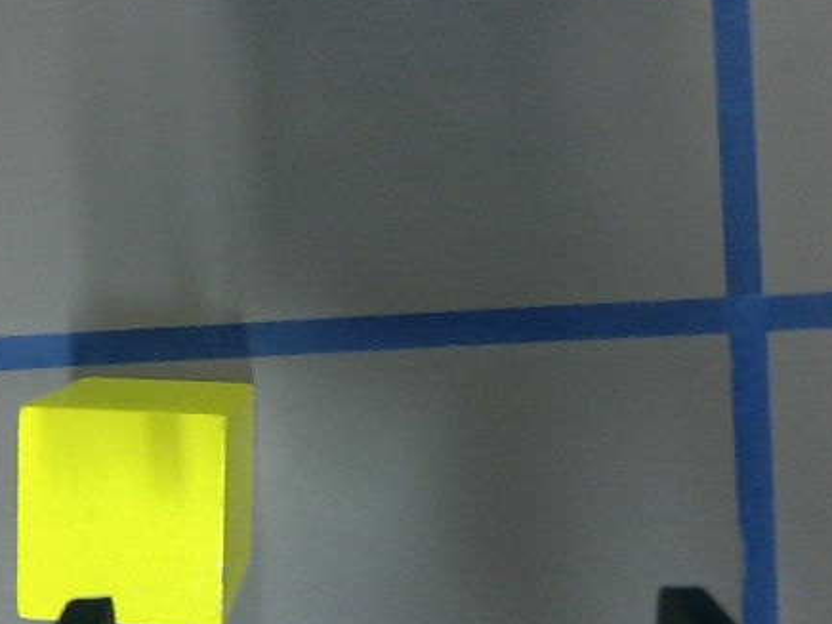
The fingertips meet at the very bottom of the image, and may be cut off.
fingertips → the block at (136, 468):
7.2 centimetres
